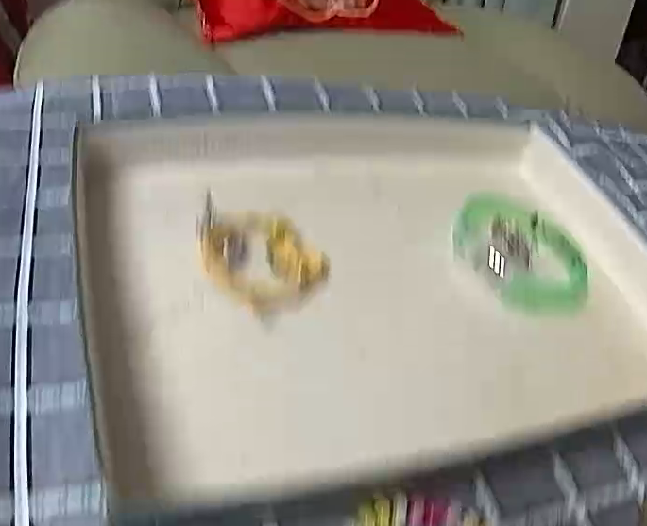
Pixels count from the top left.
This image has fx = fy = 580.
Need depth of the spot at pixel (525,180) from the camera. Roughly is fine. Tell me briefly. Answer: Measured from the camera, the spot at pixel (525,180) is 34 cm away.
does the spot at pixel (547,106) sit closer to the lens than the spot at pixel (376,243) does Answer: no
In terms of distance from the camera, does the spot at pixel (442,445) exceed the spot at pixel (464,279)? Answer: no
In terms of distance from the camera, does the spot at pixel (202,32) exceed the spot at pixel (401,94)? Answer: yes
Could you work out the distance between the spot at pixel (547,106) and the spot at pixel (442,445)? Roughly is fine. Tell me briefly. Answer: Between the spot at pixel (547,106) and the spot at pixel (442,445), the distance is 66 cm.
